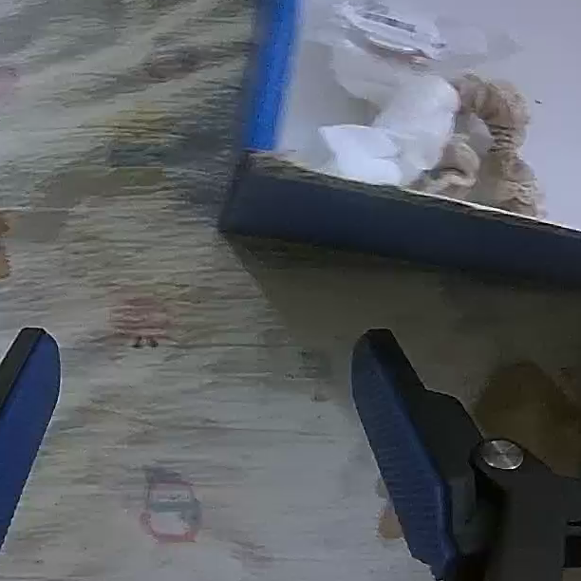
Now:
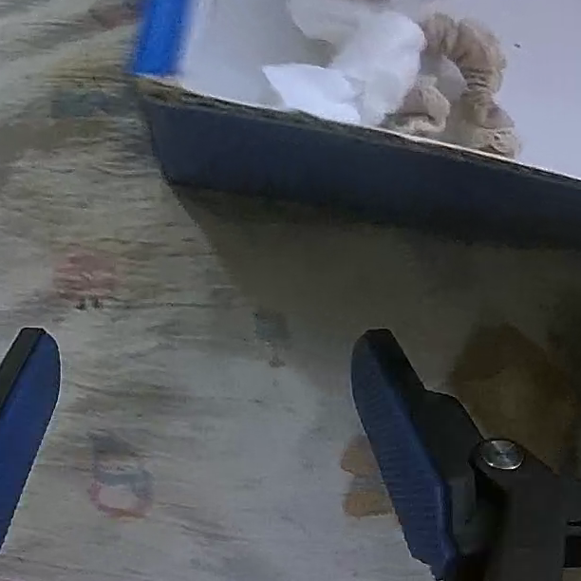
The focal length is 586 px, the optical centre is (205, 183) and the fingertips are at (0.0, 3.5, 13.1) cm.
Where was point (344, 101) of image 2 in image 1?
[386, 157]
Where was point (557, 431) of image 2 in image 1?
[571, 458]
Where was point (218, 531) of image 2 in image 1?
[263, 553]
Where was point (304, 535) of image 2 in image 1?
[342, 556]
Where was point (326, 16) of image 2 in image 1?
[369, 77]
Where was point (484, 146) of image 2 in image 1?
[510, 199]
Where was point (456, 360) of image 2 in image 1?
[479, 393]
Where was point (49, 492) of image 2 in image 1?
[103, 518]
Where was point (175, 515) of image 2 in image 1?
[222, 539]
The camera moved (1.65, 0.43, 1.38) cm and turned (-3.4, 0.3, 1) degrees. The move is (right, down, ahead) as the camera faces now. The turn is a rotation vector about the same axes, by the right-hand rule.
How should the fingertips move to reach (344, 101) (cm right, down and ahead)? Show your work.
Match in image 1: (386, 157)
Lens distortion: too large to triangulate
Depth by eye ≈ 16.5 cm
Right of the camera = (x - centre x) · depth / focal length = (344 - 205) · 16.5 / 586 = 3.9 cm
Down from the camera = (y - centre y) · depth / focal length = (101 - 183) · 16.5 / 586 = -2.3 cm
From the fingertips = (right, down, depth) - fingertips = (3.9, -2.3, 16.5) - (0.0, 3.5, 13.1) = (3.9, -5.8, 3.4) cm
Is that point where the fingertips would close? no
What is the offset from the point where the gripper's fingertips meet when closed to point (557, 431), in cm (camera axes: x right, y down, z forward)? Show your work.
Match in image 1: (571, 458)
Lens distortion: too large to triangulate
Depth by eye ≈ 17.0 cm
Right of the camera ≈ 12.7 cm
Down from the camera ≈ 8.9 cm
From the fingertips = (right, down, depth) - fingertips = (12.7, 8.9, 17.0) - (0.0, 3.5, 13.1) = (12.7, 5.4, 3.9) cm
Is that point where the fingertips would close? no
